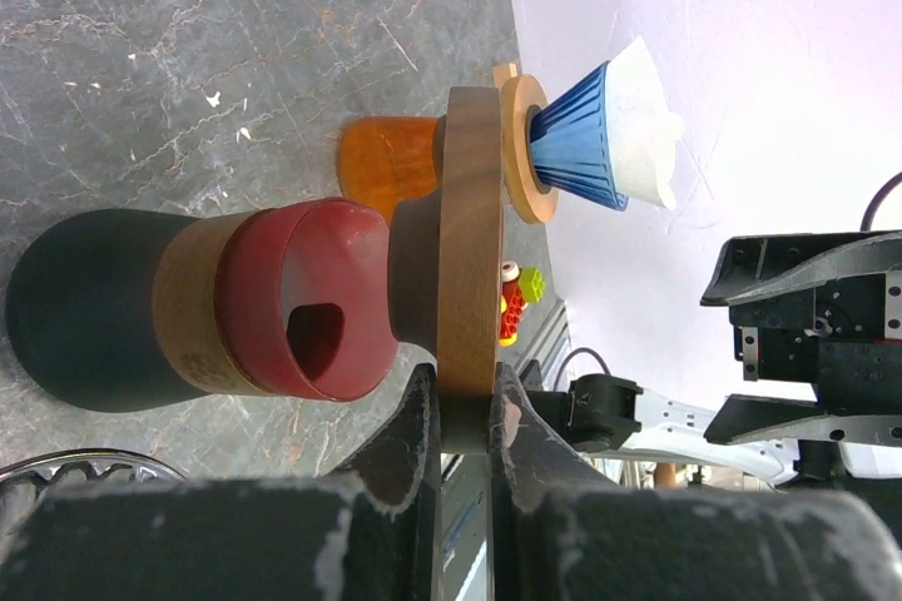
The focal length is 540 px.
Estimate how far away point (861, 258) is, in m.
0.30
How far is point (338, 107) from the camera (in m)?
0.40
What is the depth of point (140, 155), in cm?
25.9
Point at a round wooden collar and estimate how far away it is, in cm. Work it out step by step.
Location: (533, 197)
Opposite edges: (518, 77), (536, 224)
Apparent size = √((536 − 518)² + (224 − 77)²) = 148 px
True size ≈ 9.3 cm
Depth = focal length × true size / apparent size = 540 × 9.3 / 148 = 33.9 cm
